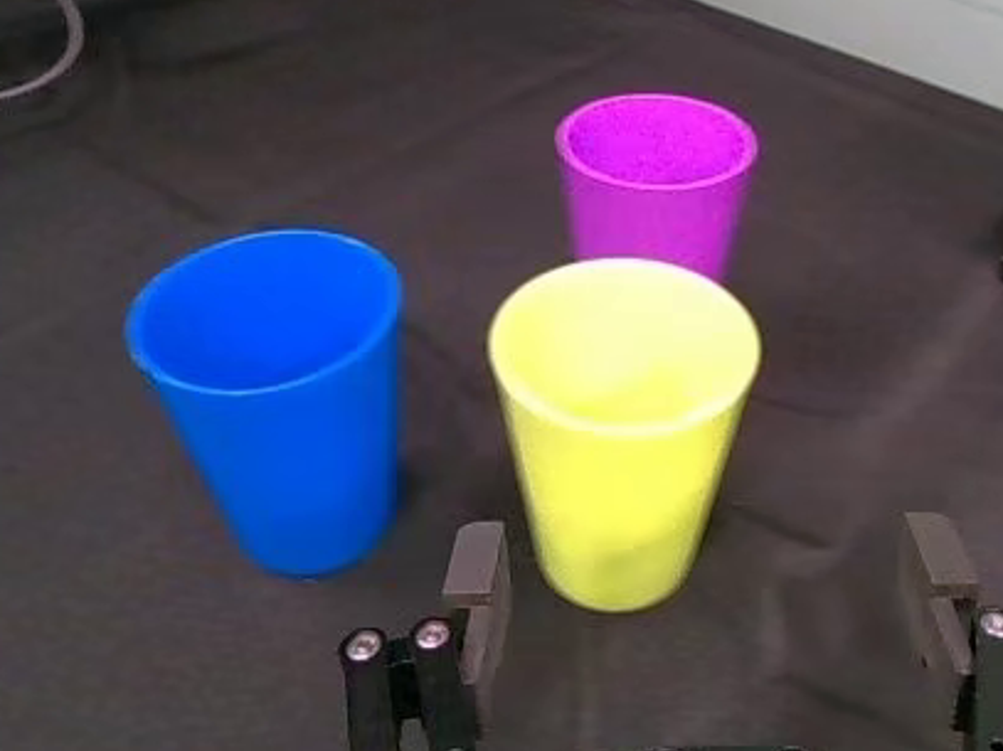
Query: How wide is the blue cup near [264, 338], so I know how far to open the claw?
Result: Around 5.5 centimeters.
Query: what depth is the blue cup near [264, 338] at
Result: Around 27.7 centimeters.
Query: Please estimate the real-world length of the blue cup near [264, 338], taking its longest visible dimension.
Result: Around 9.1 centimeters.
